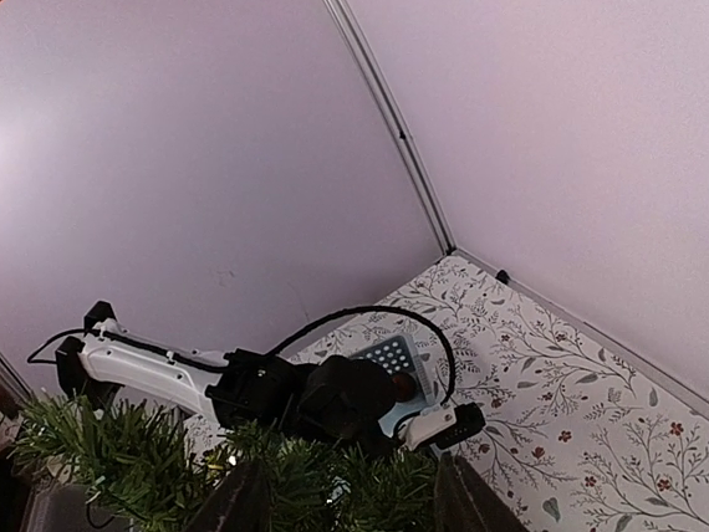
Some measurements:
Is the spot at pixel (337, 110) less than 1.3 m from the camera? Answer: yes
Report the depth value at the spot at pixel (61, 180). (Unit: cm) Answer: 65 cm
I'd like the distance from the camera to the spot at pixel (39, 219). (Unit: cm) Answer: 65 cm
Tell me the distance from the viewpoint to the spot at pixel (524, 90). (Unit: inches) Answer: 18 in
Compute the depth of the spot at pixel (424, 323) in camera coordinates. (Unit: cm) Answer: 77 cm
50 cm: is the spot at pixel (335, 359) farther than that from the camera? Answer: no
